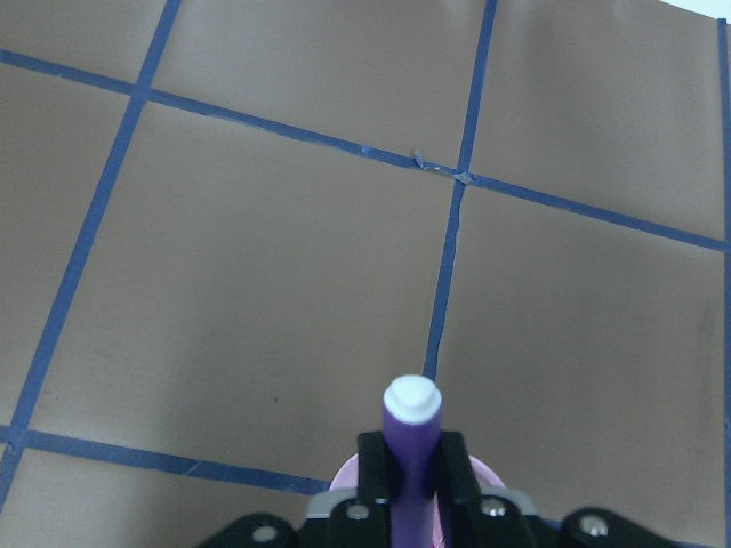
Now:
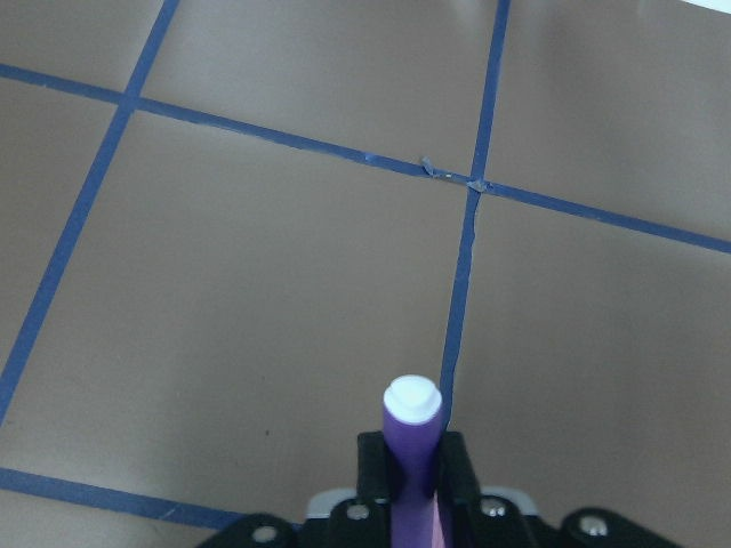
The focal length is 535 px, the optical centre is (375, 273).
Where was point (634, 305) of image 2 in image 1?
[597, 288]
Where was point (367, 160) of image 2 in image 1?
[363, 152]
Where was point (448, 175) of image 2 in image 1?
[436, 167]
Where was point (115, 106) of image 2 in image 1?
[128, 97]
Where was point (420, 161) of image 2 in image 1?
[412, 154]
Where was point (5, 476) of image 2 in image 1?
[45, 439]
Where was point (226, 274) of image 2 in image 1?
[236, 259]
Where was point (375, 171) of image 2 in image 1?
[370, 164]
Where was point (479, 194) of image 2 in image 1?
[464, 186]
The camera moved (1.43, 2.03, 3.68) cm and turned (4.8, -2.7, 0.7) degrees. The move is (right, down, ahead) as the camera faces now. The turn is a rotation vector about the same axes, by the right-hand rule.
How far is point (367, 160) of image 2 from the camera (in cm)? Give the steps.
In image 1: (363, 152)
Lens distortion: small
Corrected for the turn = (363, 152) rotated by (-4.8, 2.7, -0.7) degrees = (387, 198)
Shift in y = 198 − 160 = 38 px
Pixels from centre = 198 − 273 = -75 px
Depth = (focal length × move down − pixels from centre × move ahead) ÷ shift = (535 × 2.03 − (-75) × 3.68) ÷ 38 = (1086.05 − (-276)) ÷ 38 = 1362.05 ÷ 38 = 35.8 cm
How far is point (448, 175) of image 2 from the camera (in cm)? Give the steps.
In image 1: (436, 167)
Lens distortion: small
Corrected for the turn = (436, 167) rotated by (-4.8, 2.7, -0.7) degrees = (460, 212)
Shift in y = 212 − 175 = 37 px
Pixels from centre = 212 − 273 = -61 px
Depth = (focal length × move down − pixels from centre × move ahead) ÷ shift = (535 × 2.03 − (-61) × 3.68) ÷ 37 = (1086.05 − (-224.48)) ÷ 37 = 1310.53 ÷ 37 = 35.4 cm
